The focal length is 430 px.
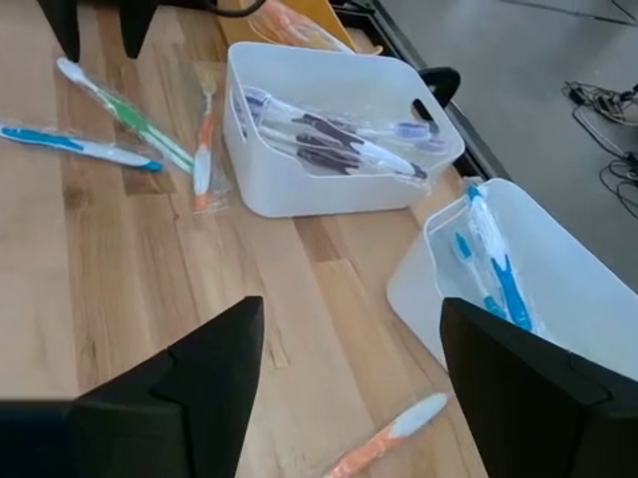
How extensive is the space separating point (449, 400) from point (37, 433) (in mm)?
335

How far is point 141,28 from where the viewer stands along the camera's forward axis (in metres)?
0.351

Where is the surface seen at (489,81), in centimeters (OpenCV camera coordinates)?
(105.9, -97.7, 269.4)

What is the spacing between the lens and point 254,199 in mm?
358

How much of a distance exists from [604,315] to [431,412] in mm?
172

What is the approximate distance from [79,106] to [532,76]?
319.6cm

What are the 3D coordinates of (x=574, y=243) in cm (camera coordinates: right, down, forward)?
(21.1, 0.4, 35.9)

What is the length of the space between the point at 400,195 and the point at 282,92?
0.147 metres

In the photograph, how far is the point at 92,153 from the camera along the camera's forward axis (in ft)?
1.135

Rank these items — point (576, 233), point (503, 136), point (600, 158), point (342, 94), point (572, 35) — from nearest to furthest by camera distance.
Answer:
1. point (342, 94)
2. point (576, 233)
3. point (503, 136)
4. point (600, 158)
5. point (572, 35)

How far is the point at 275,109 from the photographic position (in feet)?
1.249

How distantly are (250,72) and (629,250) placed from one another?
2.349 meters

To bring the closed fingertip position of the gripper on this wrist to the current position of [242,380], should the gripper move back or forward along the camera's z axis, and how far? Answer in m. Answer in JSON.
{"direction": "back", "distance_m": 0.024}

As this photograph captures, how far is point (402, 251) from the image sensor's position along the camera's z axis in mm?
403

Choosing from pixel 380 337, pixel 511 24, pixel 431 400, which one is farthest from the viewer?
pixel 511 24

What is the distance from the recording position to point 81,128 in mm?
362

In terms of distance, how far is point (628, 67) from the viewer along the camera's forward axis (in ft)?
11.647

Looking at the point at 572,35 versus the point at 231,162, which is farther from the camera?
the point at 572,35

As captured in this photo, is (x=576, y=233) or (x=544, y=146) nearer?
(x=576, y=233)

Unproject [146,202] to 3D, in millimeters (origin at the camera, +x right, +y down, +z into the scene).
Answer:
(-137, -29, 342)

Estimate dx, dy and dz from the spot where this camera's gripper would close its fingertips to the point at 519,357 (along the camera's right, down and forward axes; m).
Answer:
(0.025, 0.001, -0.036)

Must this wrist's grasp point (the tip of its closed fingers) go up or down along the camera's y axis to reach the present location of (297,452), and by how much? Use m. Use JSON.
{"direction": "down", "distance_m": 0.116}

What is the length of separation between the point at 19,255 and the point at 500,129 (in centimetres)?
249.7

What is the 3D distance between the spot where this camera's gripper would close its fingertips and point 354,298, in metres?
0.248

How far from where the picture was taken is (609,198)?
2.337 metres

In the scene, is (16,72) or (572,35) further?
(572,35)

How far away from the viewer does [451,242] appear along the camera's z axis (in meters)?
0.383
